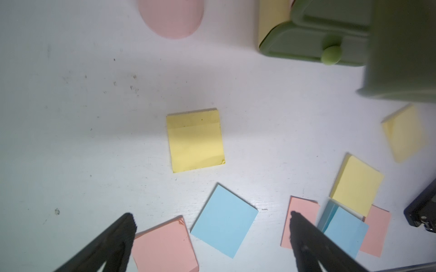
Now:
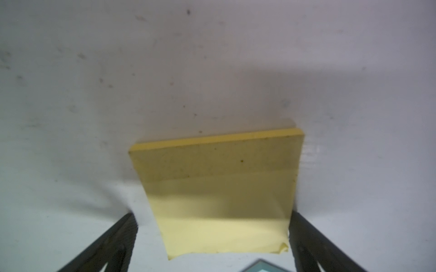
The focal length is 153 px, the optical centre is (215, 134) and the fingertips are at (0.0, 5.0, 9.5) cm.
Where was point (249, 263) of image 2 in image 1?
[213, 187]
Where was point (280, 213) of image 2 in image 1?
[219, 140]
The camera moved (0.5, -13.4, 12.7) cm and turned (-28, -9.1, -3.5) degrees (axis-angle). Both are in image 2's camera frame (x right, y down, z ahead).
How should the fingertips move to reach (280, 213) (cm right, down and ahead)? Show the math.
In image 1: (219, 140)
Lens distortion: small
Corrected for the turn = (219, 140) rotated by (28, 9.1, 3.5) degrees = (248, 61)
Disparity in y = 61 - 213 = -152 px
Pixels from centre = 61 - 134 = -73 px
Depth = (focal length × move down - pixels from centre × move ahead) / disparity = (153 × (-13.4) - (-73) × 12.7) / (-152) = (-2050.2 - (-927.1)) / (-152) = -1123.1 / (-152) = 7.4 cm
Right of the camera ≈ 3.2 cm
Down from the camera ≈ 3.6 cm
From the fingertips = (right, down, depth) - fingertips = (3.2, 3.6, 7.4) - (0.0, 5.0, 9.5) = (3.2, -1.4, -2.1) cm
Between the fingers? no
